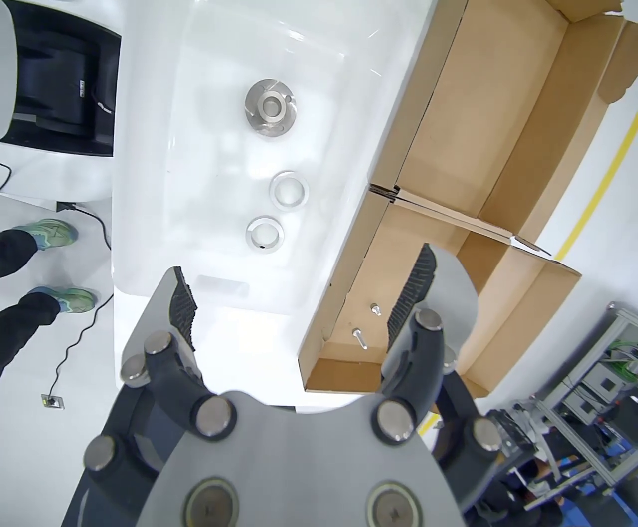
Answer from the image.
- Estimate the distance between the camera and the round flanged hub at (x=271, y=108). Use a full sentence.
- The round flanged hub at (x=271, y=108) lies at roughly 247mm from the camera.
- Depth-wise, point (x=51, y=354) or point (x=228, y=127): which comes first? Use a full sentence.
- In the depth comparison of point (x=51, y=354) and point (x=228, y=127), the closer one is point (x=228, y=127).
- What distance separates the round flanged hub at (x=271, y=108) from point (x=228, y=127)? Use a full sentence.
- The 3D distance between the round flanged hub at (x=271, y=108) and point (x=228, y=127) comes to 53mm.
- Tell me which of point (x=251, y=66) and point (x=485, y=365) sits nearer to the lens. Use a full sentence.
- In the depth comparison of point (x=251, y=66) and point (x=485, y=365), the closer one is point (x=251, y=66).
